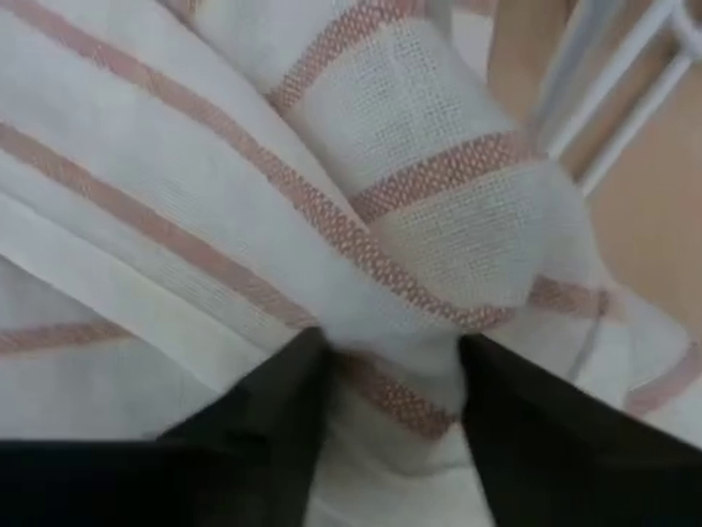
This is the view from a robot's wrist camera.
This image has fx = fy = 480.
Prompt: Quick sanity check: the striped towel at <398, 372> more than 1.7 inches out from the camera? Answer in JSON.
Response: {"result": true}

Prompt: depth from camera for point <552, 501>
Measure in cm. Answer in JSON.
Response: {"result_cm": 6.3}

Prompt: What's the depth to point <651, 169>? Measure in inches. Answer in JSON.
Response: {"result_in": 5.8}

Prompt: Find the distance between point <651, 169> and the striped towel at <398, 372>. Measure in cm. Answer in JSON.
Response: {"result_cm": 10.4}

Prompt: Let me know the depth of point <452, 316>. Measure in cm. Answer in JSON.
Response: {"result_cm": 10.7}

